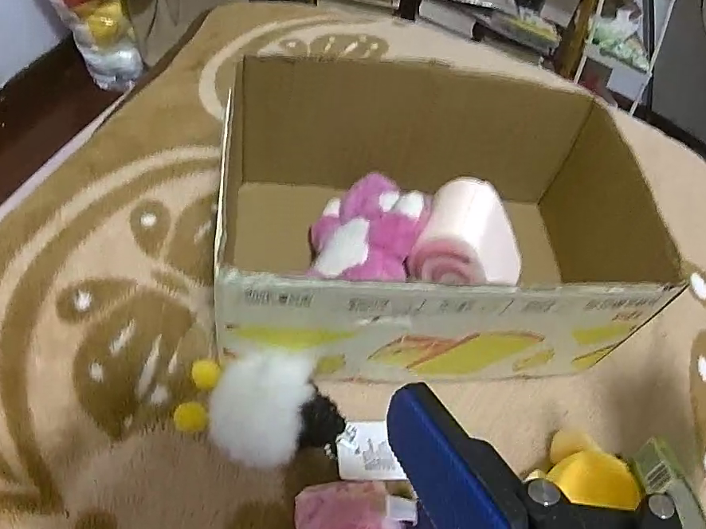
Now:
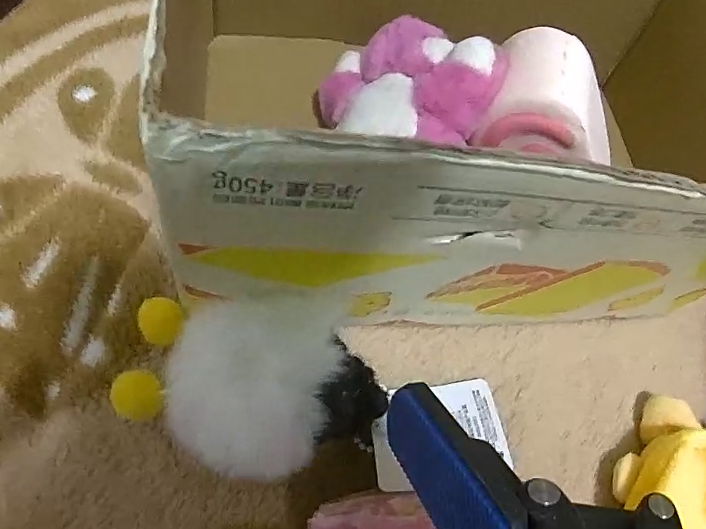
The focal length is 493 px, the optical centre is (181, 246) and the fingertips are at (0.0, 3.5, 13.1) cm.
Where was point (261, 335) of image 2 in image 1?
[266, 382]
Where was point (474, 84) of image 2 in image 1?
[406, 226]
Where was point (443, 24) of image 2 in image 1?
[399, 177]
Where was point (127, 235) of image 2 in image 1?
[181, 322]
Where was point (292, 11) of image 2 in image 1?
[296, 168]
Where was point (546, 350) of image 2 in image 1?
[468, 400]
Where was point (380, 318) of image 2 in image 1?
[343, 375]
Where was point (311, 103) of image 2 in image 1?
[306, 235]
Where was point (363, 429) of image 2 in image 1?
[330, 440]
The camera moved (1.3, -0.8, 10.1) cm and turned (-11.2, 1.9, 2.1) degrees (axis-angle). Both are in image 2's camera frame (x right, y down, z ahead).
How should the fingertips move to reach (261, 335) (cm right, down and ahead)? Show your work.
Match in image 1: (266, 382)
Lens distortion: too large to triangulate
Depth ≈ 12.5 cm
Right of the camera = (x − centre x) × depth ÷ focal length = (261 − 181) × 12.5 ÷ 493 = 2.0 cm
Down from the camera = (y − centre y) × depth ÷ focal length = (335 − 246) × 12.5 ÷ 493 = 2.3 cm
From the fingertips = (right, down, depth) − fingertips = (2.0, 2.3, 12.5) − (0.0, 3.5, 13.1) = (2.0, -1.2, -0.6) cm
If I closed now, would that point be between the fingertips? maybe
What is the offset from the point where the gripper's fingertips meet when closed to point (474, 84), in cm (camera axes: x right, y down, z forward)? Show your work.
Match in image 1: (406, 226)
Lens distortion: too large to triangulate
Depth ≈ 13.6 cm
Right of the camera ≈ 9.7 cm
Down from the camera ≈ -5.3 cm
From the fingertips = (right, down, depth) − fingertips = (9.7, -5.3, 13.6) − (0.0, 3.5, 13.1) = (9.7, -8.8, 0.5) cm
If I closed now, would that point be between the fingertips? no
